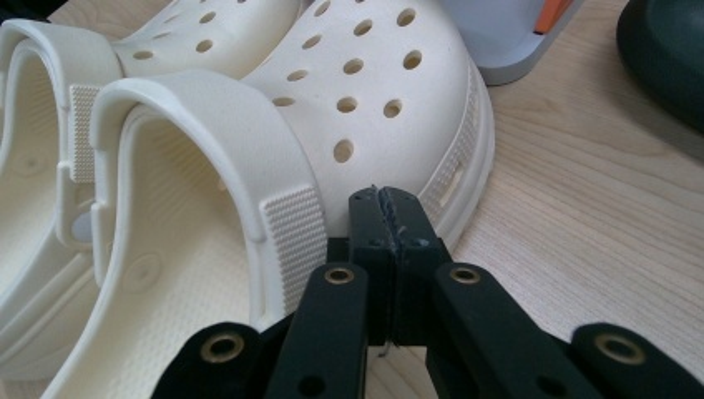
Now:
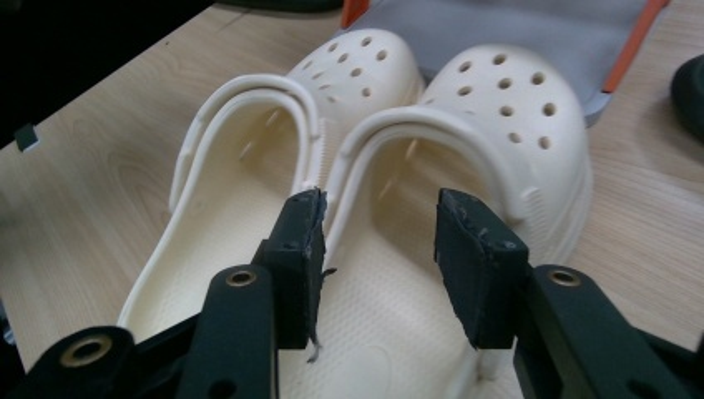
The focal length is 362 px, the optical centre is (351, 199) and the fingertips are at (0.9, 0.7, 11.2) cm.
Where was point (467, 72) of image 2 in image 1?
[323, 15]
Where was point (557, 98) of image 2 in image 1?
[425, 44]
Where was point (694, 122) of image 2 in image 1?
[637, 71]
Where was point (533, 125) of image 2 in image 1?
[383, 84]
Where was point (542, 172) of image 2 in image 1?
[372, 150]
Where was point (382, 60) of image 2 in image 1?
[243, 2]
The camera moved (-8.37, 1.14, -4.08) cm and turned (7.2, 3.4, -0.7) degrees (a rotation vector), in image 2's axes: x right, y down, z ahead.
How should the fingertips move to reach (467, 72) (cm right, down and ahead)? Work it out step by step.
In image 1: (323, 15)
Lens distortion: small
Without the rotation = (323, 15) rotated by (-7.2, -3.4, 0.7) degrees = (305, 68)
Parallax in x = 305 - 467 = -162 px
Pixels from centre = 305 - 351 = -46 px
Depth = (focal length * move right - pixels from centre * move ahead) / parallax = (362 * (-8.37) - (-46) * (-4.08)) / (-162) = (-3029.94 - 187.68) / (-162) = -3217.62 / (-162) = 19.9 cm
Right of the camera = (x - centre x) * depth / focal length = (467 - 351) * 19.9 / 362 = 6.4 cm
Down from the camera = (y - centre y) * depth / focal length = (72 - 199) * 19.9 / 362 = -7.0 cm
From the fingertips = (right, down, depth) - fingertips = (6.4, -7.0, 19.9) - (0.9, 0.7, 11.2) = (5.5, -7.7, 8.7) cm
Would the fingertips close on that exact spot? no
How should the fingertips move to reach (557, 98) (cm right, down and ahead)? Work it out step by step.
In image 1: (425, 44)
Lens distortion: small
Without the rotation = (425, 44) rotated by (-7.2, -3.4, 0.7) degrees = (402, 97)
Parallax in x = 402 - 557 = -155 px
Pixels from centre = 402 - 351 = 51 px
Depth = (focal length * move right - pixels from centre * move ahead) / parallax = (362 * (-8.37) - 51 * (-4.08)) / (-155) = (-3029.94 - (-208.08)) / (-155) = -2821.86 / (-155) = 18.2 cm
Right of the camera = (x - centre x) * depth / focal length = (557 - 351) * 18.2 / 362 = 10.4 cm
Down from the camera = (y - centre y) * depth / focal length = (98 - 199) * 18.2 / 362 = -5.1 cm
From the fingertips = (right, down, depth) - fingertips = (10.4, -5.1, 18.2) - (0.9, 0.7, 11.2) = (9.5, -5.8, 7.0) cm
Would the fingertips close on that exact spot? no
